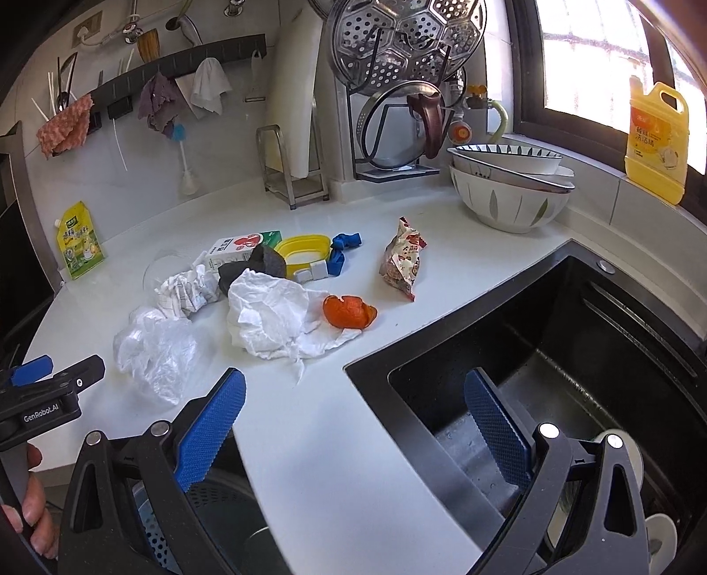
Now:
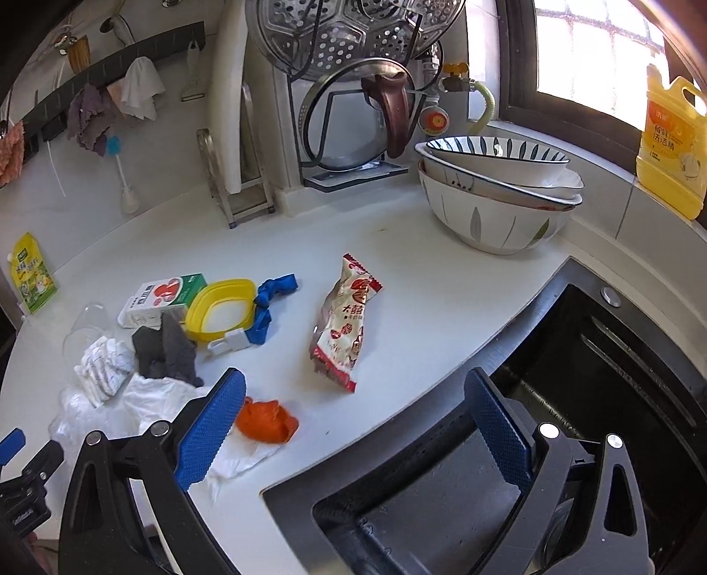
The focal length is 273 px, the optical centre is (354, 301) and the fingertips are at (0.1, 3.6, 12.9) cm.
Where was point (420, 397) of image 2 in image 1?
[460, 307]
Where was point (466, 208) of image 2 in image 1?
[486, 191]
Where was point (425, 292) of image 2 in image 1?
[458, 250]
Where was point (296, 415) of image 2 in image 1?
[375, 307]
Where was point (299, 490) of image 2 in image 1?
[376, 364]
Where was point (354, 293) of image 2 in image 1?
[410, 241]
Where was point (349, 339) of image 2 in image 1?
[410, 262]
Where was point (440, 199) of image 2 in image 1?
[466, 186]
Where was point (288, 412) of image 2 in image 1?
[369, 306]
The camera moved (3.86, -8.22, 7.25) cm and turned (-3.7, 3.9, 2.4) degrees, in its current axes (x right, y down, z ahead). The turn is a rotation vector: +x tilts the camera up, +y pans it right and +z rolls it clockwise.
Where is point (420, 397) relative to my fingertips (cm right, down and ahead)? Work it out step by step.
Match in image 1: (460, 307)
Lens distortion: small
Corrected for the turn = (460, 307) rotated by (3.7, -3.9, -2.4) degrees = (439, 285)
Parallax in y = 285 - 397 = -112 px
Pixels from centre = 285 - 301 = -16 px
Depth = (focal length * move down - pixels from centre * move ahead) / parallax = (273 * (-8.22) - (-16) * 7.25) / (-112) = (-2244.06 - (-116)) / (-112) = -2128.06 / (-112) = 19.0 cm
Right of the camera: about 4.9 cm
Down from the camera: about 7.1 cm
Offset = (right, down, depth) - fingertips = (4.9, 7.1, 19.0) - (0.1, 3.6, 12.9) = (4.8, 3.5, 6.1) cm
Between the fingers? no
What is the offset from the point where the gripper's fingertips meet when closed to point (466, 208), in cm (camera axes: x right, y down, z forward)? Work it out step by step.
Match in image 1: (486, 191)
Lens distortion: too large to triangulate
Estimated depth: about 23.9 cm
Right of the camera: about 10.9 cm
Down from the camera: about -9.1 cm
Offset = (right, down, depth) - fingertips = (10.9, -9.1, 23.9) - (0.1, 3.6, 12.9) = (10.8, -12.7, 11.0) cm
Between the fingers? no
